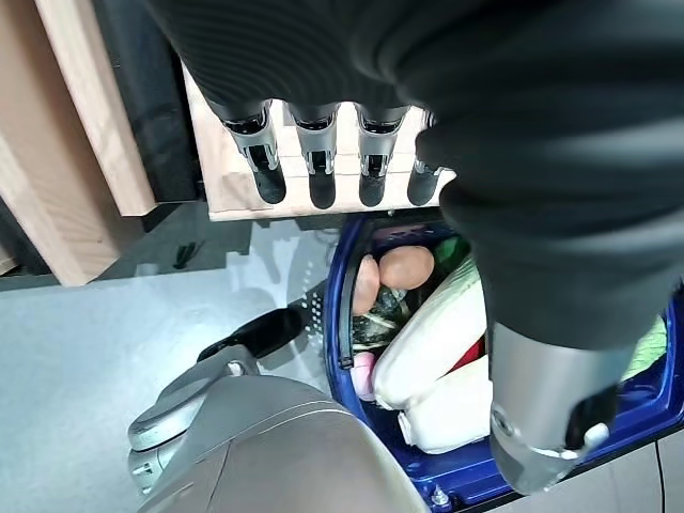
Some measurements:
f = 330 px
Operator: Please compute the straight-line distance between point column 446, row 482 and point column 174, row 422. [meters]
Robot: 0.276 meters
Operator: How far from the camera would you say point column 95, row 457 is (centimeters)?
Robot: 59.5 centimeters
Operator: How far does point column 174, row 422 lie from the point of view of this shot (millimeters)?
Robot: 268 millimeters
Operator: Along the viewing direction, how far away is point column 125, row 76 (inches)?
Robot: 7.6 inches
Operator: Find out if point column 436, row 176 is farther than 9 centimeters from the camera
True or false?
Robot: true
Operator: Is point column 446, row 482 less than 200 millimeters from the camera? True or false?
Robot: false
